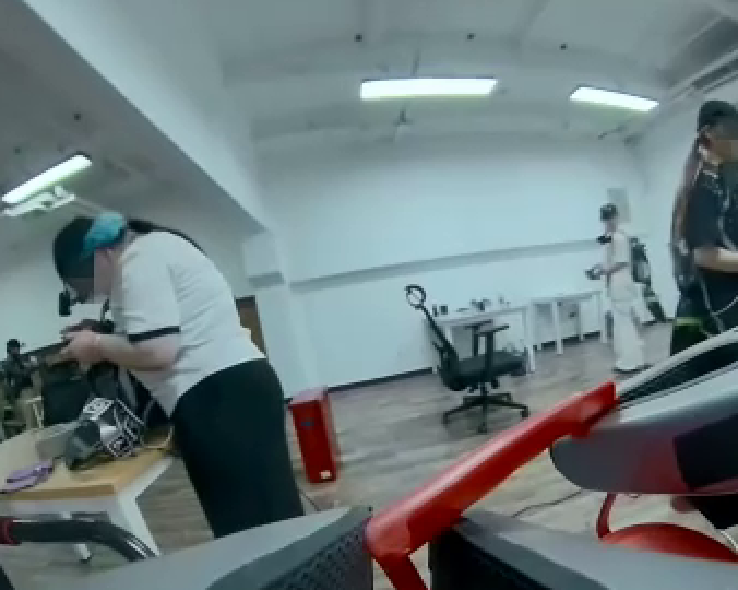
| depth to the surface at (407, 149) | 419 centimeters |
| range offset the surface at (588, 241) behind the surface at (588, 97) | 142 centimeters |
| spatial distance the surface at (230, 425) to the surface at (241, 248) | 373 centimeters |
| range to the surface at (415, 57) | 289 centimeters |
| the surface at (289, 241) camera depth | 411 centimeters |
